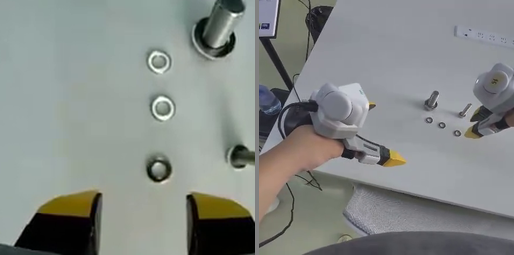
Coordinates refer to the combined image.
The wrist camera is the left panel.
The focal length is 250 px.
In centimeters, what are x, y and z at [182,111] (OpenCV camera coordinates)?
(4.2, -1.2, 18.7)

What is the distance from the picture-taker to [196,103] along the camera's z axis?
186 mm

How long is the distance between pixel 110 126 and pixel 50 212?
4.39 inches

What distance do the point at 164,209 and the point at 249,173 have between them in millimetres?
72

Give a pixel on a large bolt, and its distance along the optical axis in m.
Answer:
(220, 21), 0.136 m

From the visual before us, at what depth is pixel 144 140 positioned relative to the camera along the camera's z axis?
0.617 feet

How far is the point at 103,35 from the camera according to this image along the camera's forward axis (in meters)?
0.20

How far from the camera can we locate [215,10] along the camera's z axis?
13.3 cm

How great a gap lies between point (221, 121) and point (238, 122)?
0.046 feet

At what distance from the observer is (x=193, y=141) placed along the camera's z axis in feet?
0.61

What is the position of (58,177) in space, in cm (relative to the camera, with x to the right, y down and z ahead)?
(-5.5, 4.2, 19.3)

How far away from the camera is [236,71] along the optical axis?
18.5cm

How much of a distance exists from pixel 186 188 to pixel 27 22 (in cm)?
20.3

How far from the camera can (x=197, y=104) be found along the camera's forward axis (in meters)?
0.19

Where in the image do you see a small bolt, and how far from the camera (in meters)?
(251,155), 0.147 meters

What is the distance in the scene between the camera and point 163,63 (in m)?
0.19
